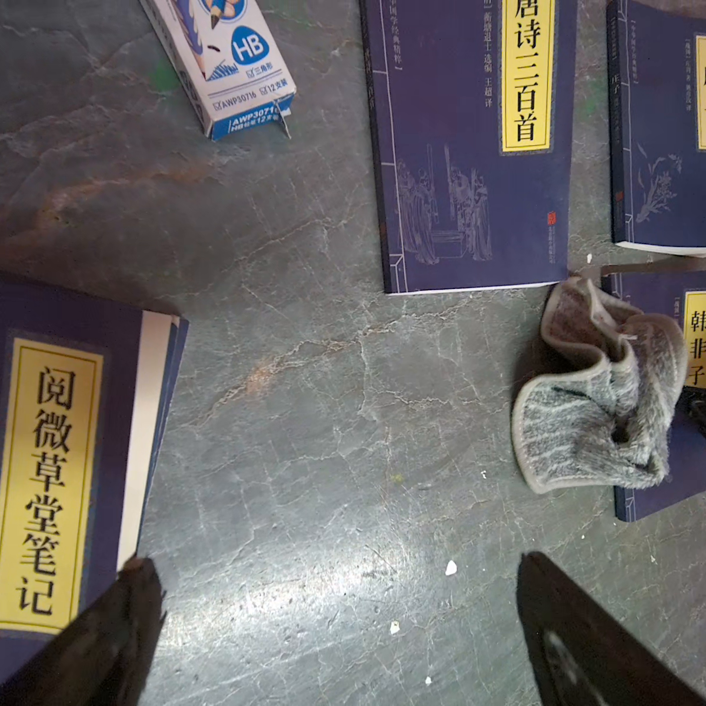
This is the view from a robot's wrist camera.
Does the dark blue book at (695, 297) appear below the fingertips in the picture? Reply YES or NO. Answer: NO
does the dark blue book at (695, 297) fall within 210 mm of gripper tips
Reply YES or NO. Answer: NO
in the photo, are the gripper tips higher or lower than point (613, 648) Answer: higher
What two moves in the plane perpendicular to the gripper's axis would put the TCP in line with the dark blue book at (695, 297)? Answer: 311 mm right and 30 mm down
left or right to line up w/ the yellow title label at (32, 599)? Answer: left
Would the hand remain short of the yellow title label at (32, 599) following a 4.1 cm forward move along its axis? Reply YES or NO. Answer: NO
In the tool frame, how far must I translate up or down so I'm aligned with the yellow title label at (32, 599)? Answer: 45 mm down
